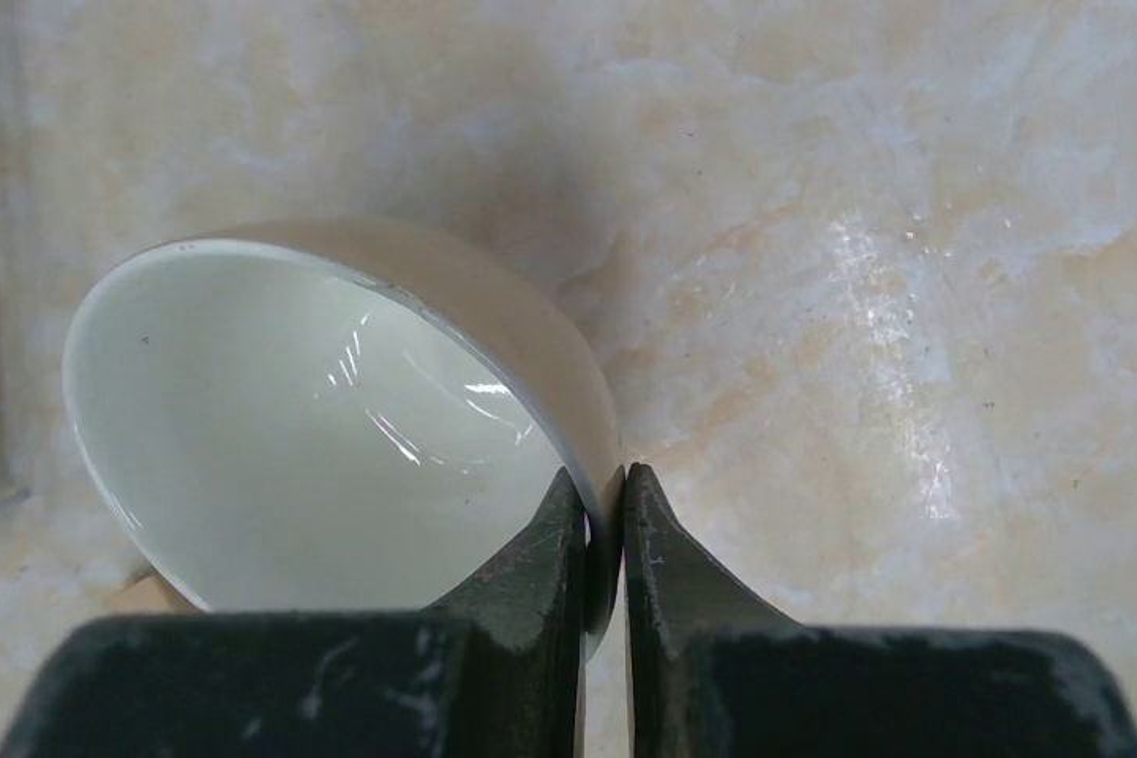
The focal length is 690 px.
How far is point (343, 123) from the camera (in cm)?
21.0
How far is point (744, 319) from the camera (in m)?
0.209
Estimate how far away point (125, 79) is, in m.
0.214
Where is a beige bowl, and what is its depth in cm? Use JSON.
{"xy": [337, 395], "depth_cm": 17.6}
